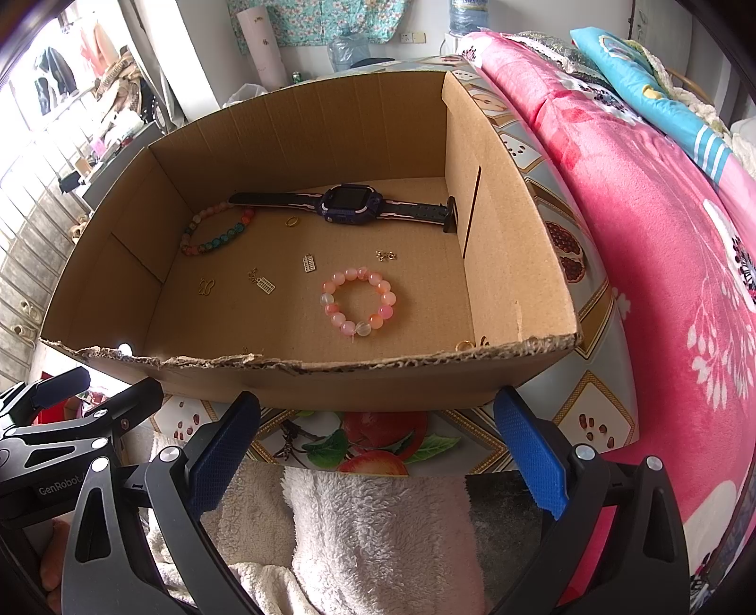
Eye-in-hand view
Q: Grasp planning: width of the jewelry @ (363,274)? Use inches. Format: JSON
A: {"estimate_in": 1.9}
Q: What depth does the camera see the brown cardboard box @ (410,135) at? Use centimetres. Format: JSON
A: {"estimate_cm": 21.8}
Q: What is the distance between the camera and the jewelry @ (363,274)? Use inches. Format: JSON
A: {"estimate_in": 8.1}
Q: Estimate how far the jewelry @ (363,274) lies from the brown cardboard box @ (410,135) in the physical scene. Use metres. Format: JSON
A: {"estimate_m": 0.134}
